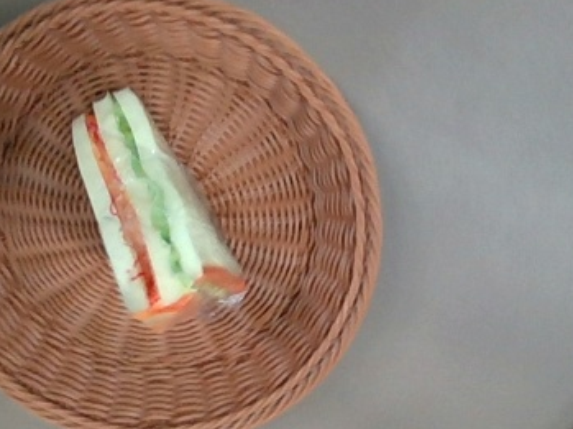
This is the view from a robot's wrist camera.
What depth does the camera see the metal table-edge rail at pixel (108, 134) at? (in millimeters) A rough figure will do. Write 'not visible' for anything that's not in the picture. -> not visible
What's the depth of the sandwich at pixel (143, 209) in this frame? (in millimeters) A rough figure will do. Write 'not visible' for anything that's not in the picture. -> 338
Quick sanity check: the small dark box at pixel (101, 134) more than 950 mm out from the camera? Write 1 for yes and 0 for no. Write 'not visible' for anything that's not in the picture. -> not visible
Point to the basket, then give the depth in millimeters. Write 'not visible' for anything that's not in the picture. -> (12, 321), 422 mm
